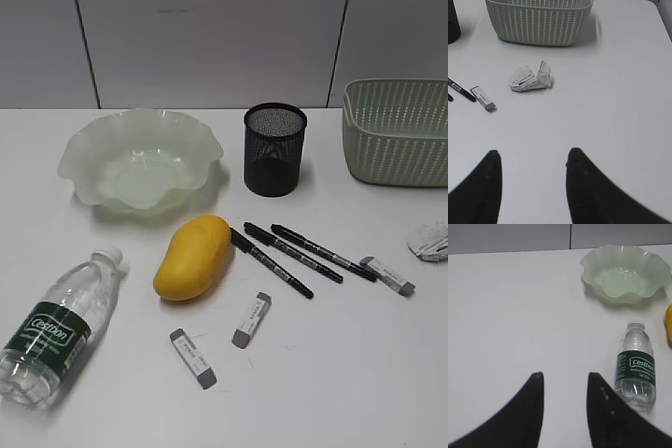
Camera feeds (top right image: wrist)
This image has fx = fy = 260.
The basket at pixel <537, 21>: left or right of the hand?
right
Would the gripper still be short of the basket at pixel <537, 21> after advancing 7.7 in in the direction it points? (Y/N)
Y
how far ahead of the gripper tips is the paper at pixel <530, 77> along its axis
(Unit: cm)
approx. 31.8 cm
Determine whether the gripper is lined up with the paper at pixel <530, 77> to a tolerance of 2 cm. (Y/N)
N
